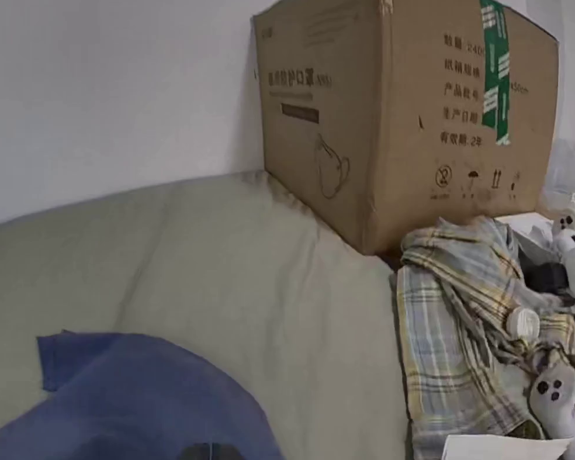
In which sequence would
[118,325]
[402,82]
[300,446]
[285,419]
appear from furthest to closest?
[402,82] > [118,325] > [285,419] > [300,446]

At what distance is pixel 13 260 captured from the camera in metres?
0.542

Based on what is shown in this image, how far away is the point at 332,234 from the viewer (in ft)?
2.068

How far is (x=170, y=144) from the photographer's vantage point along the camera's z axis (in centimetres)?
93.9

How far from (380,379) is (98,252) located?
52.9cm

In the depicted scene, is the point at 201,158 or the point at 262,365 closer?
the point at 262,365

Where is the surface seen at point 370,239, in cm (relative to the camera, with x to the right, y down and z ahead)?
(14.2, 1.3, 56.7)

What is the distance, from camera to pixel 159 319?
0.388 metres

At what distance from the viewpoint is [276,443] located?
0.238 meters

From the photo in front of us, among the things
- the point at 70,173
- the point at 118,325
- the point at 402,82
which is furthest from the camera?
the point at 70,173

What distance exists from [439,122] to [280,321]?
41.4 cm

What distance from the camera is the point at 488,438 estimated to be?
0.209m

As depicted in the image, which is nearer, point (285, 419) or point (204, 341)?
point (285, 419)

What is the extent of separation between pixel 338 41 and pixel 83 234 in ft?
2.104

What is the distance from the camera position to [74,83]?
76.0cm

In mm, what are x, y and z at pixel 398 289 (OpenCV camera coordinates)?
(157, 76, 446)

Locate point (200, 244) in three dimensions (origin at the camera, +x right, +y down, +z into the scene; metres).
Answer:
(-0.155, 0.023, 0.581)

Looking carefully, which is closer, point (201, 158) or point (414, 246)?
point (414, 246)

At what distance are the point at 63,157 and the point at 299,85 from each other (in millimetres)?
683

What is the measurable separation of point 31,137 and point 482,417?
1.147m

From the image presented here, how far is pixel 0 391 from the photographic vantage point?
0.808ft

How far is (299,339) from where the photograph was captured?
368 mm

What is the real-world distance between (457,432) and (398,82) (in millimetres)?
452
